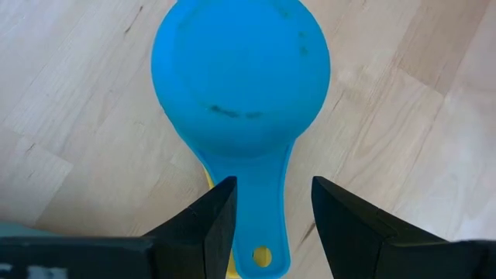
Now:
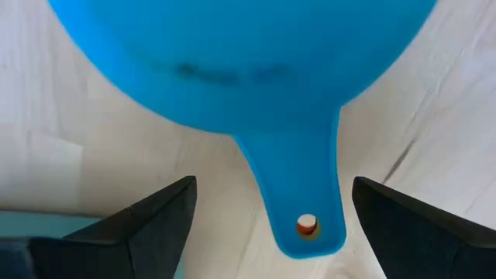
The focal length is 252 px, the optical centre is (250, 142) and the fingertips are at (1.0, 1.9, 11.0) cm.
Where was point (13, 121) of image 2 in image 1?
[26, 132]
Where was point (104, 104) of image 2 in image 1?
[110, 137]
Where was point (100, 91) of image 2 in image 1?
[112, 127]
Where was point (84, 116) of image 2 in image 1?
[88, 142]
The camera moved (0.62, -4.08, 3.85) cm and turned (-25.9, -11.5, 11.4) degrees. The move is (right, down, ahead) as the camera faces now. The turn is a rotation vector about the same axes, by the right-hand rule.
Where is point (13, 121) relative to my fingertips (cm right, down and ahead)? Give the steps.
Same point in image 1: (26, 132)
Lens distortion: small
Corrected for the turn = (26, 132) rotated by (25.9, 11.5, -11.4) degrees = (82, 58)
Disparity in x = 82 - 13 = 69 px
Pixels from centre = 82 - 250 = -168 px
Depth = (focal length · move right - pixels from centre · move ahead) / disparity = (252 · 0.62 - (-168) · 3.85) / 69 = (156.24 - (-646.8)) / 69 = 803.04 / 69 = 11.6 cm
Right of the camera = (x - centre x) · depth / focal length = (13 - 250) · 11.6 / 252 = -10.9 cm
Down from the camera = (y - centre y) · depth / focal length = (121 - 142) · 11.6 / 252 = -1.0 cm
Offset = (right, down, depth) - fingertips = (-10.9, -1.0, 11.6) - (1.0, 1.9, 11.0) = (-11.9, -2.9, 0.6) cm
Between the fingers? no
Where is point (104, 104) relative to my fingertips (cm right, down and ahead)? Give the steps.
Same point in image 1: (110, 137)
Lens distortion: small
Corrected for the turn = (110, 137) rotated by (25.9, 11.5, -11.4) degrees = (152, 45)
Disparity in y = 45 - 104 = -59 px
Pixels from centre = 45 - 142 = -97 px
Depth = (focal length · move down - pixels from centre · move ahead) / disparity = (252 · (-4.08) - (-97) · 3.85) / (-59) = (-1028.16 - (-373.45)) / (-59) = -654.71 / (-59) = 11.1 cm
Right of the camera = (x - centre x) · depth / focal length = (104 - 250) · 11.1 / 252 = -6.4 cm
Down from the camera = (y - centre y) · depth / focal length = (104 - 142) · 11.1 / 252 = -1.7 cm
Offset = (right, down, depth) - fingertips = (-6.4, -1.7, 11.1) - (1.0, 1.9, 11.0) = (-7.4, -3.6, 0.1) cm
Between the fingers? no
